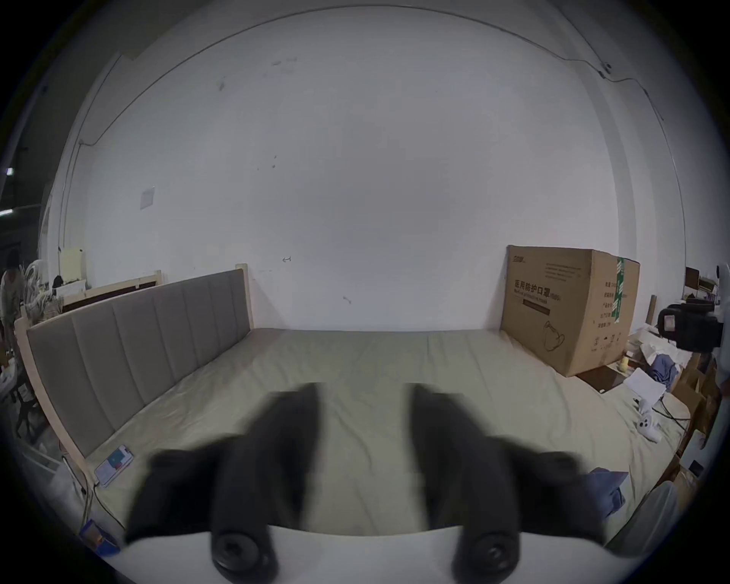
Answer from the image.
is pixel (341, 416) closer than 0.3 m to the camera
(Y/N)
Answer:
N.
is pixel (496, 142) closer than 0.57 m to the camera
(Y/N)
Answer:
N.
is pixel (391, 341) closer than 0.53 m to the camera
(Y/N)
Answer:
N.
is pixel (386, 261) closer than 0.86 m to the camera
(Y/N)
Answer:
N.
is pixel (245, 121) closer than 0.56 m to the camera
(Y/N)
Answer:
N.
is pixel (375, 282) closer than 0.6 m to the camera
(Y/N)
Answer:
N.
